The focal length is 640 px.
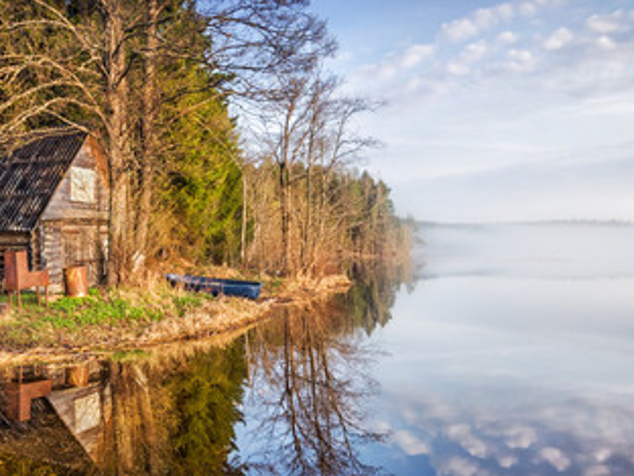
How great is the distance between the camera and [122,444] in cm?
759

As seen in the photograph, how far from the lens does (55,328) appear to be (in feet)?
45.9

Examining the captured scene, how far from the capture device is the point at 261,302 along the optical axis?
2304 centimetres

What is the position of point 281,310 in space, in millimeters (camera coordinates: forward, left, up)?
(23062, 1248, -2610)

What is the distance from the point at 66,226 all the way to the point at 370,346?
1147 centimetres

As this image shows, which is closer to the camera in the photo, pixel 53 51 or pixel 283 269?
pixel 53 51

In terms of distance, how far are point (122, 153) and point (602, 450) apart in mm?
12937

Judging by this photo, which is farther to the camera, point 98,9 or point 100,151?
point 100,151

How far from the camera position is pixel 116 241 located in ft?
55.0

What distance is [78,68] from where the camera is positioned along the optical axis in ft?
48.8

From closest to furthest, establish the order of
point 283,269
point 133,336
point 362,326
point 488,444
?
point 488,444
point 133,336
point 362,326
point 283,269

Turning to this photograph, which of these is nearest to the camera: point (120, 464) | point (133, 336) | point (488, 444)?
point (120, 464)

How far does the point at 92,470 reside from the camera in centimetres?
676

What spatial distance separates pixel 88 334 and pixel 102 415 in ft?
18.4

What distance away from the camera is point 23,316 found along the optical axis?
14.5 metres

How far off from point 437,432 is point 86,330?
28.4ft

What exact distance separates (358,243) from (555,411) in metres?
60.6

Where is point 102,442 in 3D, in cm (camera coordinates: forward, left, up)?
(768, 253, -243)

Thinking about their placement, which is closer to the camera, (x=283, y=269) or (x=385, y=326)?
(x=385, y=326)

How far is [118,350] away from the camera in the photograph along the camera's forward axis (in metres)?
13.5

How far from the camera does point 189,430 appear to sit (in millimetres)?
8372

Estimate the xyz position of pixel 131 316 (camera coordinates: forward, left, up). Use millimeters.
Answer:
(15302, 4354, -1859)

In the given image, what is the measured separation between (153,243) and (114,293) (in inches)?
394
